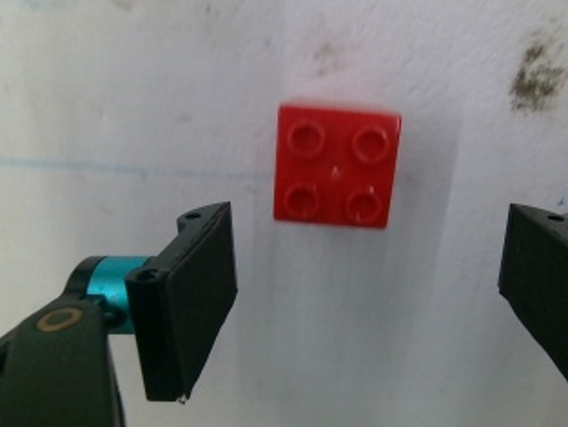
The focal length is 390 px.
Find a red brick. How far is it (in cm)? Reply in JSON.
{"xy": [336, 178], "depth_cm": 10.8}
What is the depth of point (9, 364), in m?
0.054
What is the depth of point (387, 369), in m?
0.169
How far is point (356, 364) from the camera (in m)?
0.168
